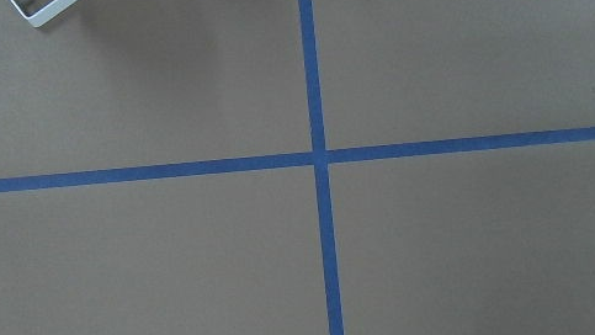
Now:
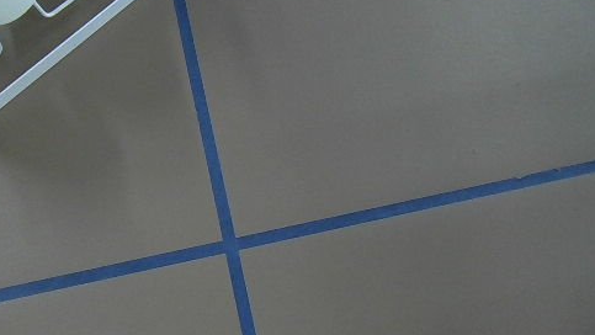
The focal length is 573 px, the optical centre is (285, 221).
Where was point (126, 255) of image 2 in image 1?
[212, 154]
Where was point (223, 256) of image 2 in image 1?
[311, 168]
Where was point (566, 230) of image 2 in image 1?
out of view
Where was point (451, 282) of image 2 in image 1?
[547, 225]
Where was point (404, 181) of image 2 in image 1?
[513, 112]
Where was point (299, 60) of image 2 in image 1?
out of view
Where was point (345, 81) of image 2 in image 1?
out of view
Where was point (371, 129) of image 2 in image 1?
[485, 52]
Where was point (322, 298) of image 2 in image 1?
[408, 224]
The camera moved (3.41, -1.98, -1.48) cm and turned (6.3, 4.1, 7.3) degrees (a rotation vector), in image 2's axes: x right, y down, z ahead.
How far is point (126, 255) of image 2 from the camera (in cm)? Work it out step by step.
Same point in image 1: (212, 154)
Lens distortion: small
Corrected for the turn = (212, 154) rotated by (-6.3, -4.1, -7.3) degrees = (167, 229)
Disparity in x = 167 - 126 = 41 px
Pixels from centre = 167 - 285 = -118 px
Depth = (focal length * move right - pixels from centre * move ahead) / disparity = (573 * 3.41 - (-118) * (-1.48)) / 41 = (1953.93 - 174.64) / 41 = 1779.29 / 41 = 43.4 cm
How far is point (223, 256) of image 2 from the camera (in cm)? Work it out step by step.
Same point in image 1: (311, 168)
Lens distortion: small
Corrected for the turn = (311, 168) rotated by (-6.3, -4.1, -7.3) degrees = (267, 231)
Disparity in x = 267 - 223 = 44 px
Pixels from centre = 267 - 285 = -18 px
Depth = (focal length * move right - pixels from centre * move ahead) / disparity = (573 * 3.41 - (-18) * (-1.48)) / 44 = (1953.93 - 26.64) / 44 = 1927.29 / 44 = 43.8 cm
